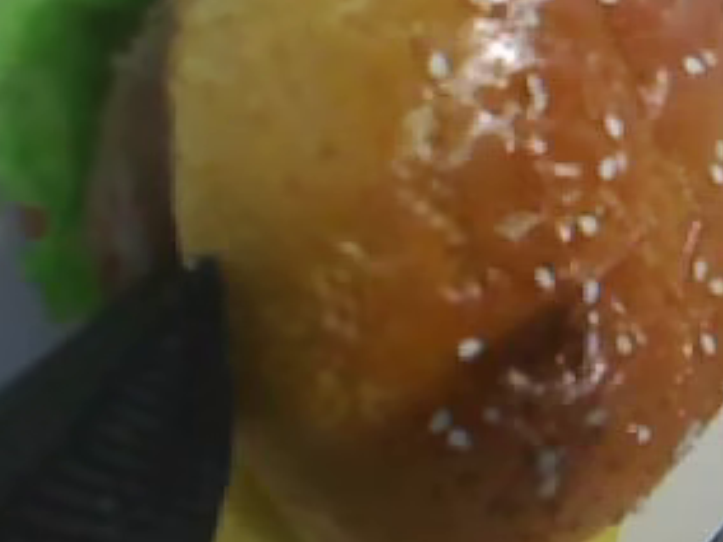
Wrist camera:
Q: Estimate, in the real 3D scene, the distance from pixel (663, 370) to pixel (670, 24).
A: 35 mm.
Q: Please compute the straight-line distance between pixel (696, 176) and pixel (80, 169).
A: 69 mm.
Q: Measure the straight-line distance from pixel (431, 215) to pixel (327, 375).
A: 17 mm.
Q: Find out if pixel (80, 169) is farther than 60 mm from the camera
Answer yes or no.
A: Yes.
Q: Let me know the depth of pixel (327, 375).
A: 115 mm.
